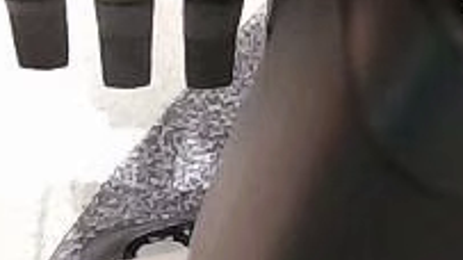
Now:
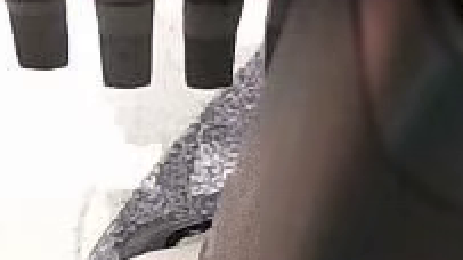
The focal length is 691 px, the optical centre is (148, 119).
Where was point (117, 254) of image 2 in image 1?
out of view
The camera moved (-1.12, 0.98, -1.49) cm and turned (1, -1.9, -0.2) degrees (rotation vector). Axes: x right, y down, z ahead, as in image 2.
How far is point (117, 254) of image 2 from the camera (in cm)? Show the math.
Match in image 1: out of view, so can't triangulate
Estimated depth ~ 52.6 cm
